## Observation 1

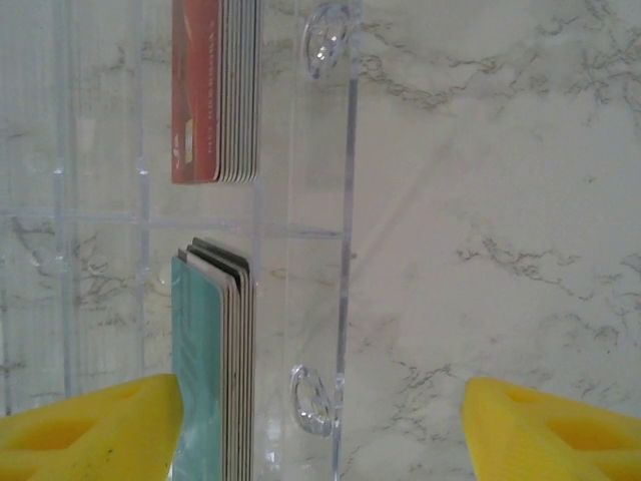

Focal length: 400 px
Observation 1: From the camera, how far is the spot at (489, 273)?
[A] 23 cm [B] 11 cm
A
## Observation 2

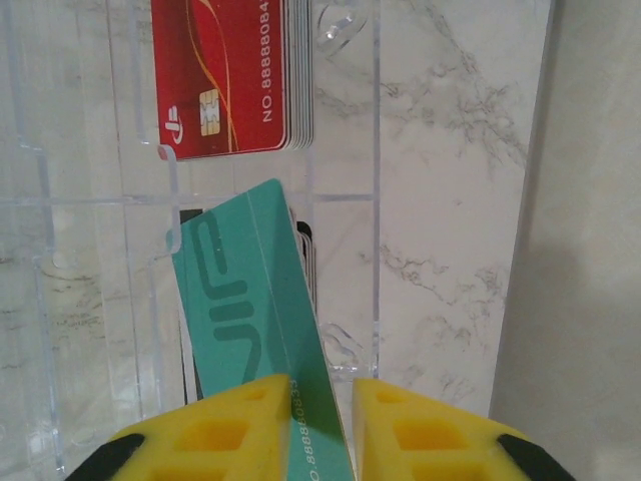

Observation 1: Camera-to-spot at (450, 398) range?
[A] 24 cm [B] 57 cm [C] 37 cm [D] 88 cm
A
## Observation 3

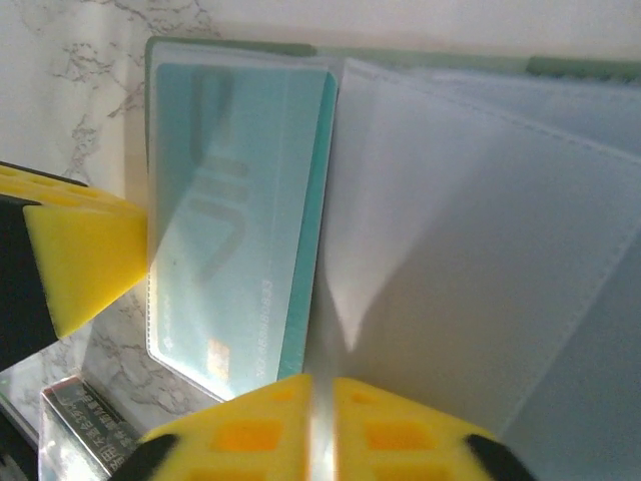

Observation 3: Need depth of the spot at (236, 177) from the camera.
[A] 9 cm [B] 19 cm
A
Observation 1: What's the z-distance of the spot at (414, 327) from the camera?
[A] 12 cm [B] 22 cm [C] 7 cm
B
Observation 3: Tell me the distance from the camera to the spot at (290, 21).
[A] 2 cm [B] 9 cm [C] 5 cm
B
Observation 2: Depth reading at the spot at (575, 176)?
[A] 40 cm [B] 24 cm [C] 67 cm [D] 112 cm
A
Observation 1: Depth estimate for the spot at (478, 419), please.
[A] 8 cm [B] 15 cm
A
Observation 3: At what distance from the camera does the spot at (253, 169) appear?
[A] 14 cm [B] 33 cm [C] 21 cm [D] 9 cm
D
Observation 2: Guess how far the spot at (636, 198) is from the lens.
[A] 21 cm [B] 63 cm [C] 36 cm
C
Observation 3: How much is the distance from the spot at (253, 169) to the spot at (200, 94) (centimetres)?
2 cm
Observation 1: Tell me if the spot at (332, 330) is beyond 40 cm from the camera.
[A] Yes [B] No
B
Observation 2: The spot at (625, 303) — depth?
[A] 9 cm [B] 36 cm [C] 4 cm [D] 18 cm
B
